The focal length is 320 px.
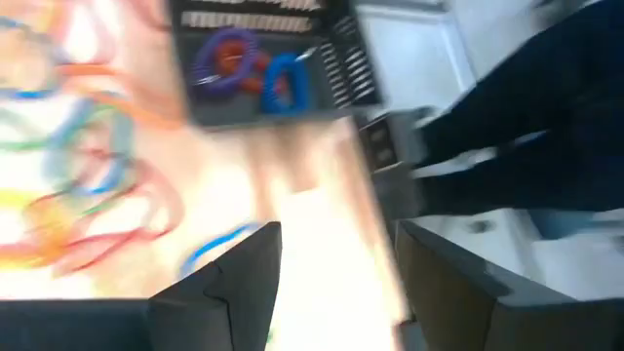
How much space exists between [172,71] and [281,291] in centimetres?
18.8

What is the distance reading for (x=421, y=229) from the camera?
3.84 inches

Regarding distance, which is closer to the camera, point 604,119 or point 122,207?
point 122,207

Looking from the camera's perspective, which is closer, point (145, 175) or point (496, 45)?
point (145, 175)

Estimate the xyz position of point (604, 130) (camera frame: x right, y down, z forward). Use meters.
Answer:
(0.512, -0.085, 0.552)

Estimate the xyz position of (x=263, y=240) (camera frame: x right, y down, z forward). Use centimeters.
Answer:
(-1.4, 1.7, 8.8)

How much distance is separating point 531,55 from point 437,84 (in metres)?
1.056

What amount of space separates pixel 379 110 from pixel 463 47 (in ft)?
6.134

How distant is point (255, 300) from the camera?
0.237ft

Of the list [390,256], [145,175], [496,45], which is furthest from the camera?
[496,45]

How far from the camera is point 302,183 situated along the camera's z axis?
27.0 centimetres

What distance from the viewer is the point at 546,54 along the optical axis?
0.594 metres

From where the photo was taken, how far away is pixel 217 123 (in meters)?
0.219

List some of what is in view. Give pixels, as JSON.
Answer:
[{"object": "blue band", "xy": [284, 82]}, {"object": "purple band", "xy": [225, 58]}]

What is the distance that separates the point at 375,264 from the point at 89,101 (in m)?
0.256

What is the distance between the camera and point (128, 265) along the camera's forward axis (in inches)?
7.96

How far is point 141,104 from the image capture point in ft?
0.744

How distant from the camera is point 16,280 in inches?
6.98
